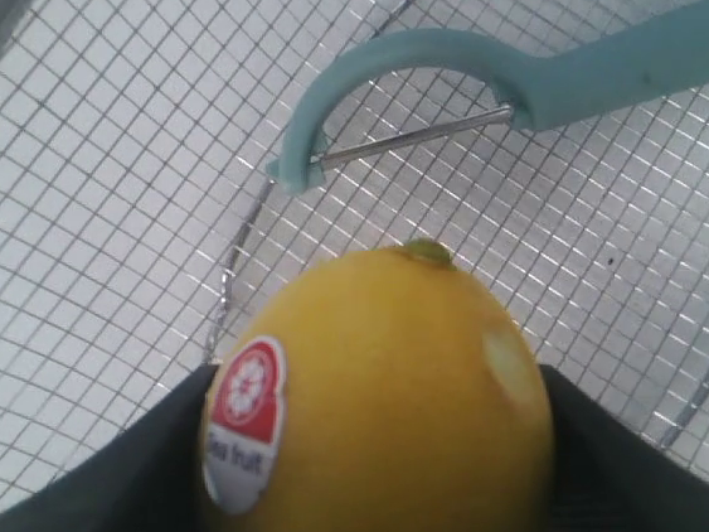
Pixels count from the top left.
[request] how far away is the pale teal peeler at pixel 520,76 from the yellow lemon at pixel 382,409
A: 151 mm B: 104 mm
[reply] B
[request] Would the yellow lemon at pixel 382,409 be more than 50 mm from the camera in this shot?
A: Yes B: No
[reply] A
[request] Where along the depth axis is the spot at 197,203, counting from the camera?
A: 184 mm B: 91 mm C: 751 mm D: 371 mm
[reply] A
